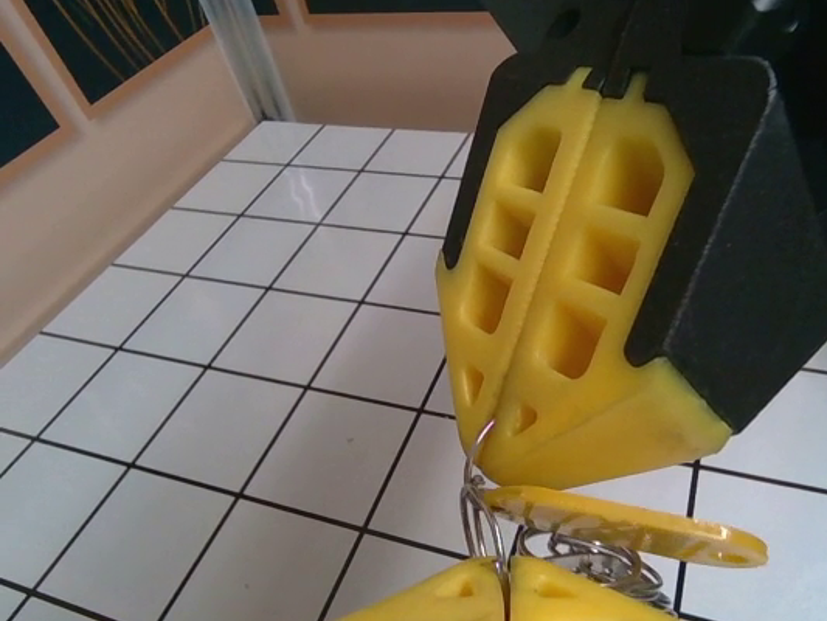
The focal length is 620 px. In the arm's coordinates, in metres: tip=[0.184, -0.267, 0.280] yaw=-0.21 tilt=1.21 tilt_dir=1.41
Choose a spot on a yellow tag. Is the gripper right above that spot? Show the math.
Yellow tag: at (609, 522)
Spot straight below the gripper: below the image
Gap right in the image ≈ 0.017 m
Gap up in the image ≈ 0.010 m
Image right, in the arm's axes = (cos(yaw), sin(yaw)) = (cos(-0.21), sin(-0.21)) = (0.978, -0.208)
Image up, in the arm's axes = (-sin(yaw), cos(yaw)) = (0.208, 0.978)
Move = gap right × image right + gap up × image up = 0.017 × (0.978, -0.208) + 0.010 × (0.208, 0.978) = (0.019, 0.006) m
Target = tip + move = (0.184, -0.267) + (0.019, 0.006) = (0.203, -0.261) m
Length of the move = √(0.019² + 0.006²) = 0.01992 m
Lined up (within 0.02 m)? 0.01992 < 0.02, so yes
